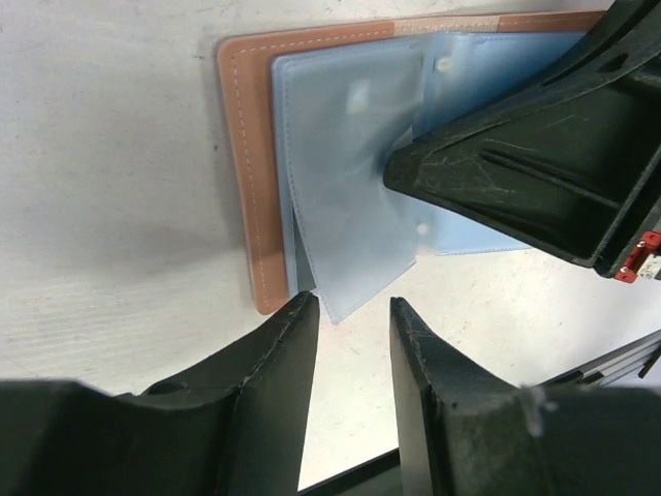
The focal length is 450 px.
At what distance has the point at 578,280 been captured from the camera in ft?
1.133

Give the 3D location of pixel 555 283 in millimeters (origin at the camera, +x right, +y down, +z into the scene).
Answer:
(171, 27, 325)

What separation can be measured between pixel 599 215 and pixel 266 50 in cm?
12.1

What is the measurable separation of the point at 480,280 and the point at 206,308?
0.167 m

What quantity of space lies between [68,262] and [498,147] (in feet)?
0.465

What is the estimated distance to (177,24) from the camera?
4.62 inches

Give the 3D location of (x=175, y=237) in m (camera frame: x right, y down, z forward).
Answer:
(-0.051, -0.003, 0.151)

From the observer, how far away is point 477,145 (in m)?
0.151

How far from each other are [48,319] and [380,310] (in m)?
0.144

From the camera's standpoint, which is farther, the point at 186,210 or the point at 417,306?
the point at 417,306

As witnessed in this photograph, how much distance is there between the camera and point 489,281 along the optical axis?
0.894ft

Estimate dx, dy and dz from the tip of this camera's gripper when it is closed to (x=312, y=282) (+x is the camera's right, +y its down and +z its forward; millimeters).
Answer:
(-15, -4, 38)

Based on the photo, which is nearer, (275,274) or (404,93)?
(404,93)

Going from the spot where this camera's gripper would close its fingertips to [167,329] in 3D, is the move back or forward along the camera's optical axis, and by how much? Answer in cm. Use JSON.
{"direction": "forward", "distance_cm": 2.2}

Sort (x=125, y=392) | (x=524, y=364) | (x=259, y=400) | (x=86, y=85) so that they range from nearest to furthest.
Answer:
1. (x=259, y=400)
2. (x=86, y=85)
3. (x=125, y=392)
4. (x=524, y=364)

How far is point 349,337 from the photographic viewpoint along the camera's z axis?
0.232 metres

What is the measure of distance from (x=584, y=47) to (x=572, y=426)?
164 millimetres

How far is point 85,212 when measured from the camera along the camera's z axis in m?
0.133

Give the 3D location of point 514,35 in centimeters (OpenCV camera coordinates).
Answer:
(6.8, -7.8, 16.0)

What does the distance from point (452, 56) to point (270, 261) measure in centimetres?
10.3

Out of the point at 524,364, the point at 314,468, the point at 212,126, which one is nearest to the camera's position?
the point at 212,126

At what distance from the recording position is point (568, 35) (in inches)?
6.58

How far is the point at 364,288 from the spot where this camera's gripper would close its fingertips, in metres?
0.058

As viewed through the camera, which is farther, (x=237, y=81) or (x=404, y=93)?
(x=404, y=93)

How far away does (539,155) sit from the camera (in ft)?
0.488

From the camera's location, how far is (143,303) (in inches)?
6.29

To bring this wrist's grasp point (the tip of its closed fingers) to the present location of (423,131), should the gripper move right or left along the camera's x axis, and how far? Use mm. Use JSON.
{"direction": "right", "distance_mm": 28}
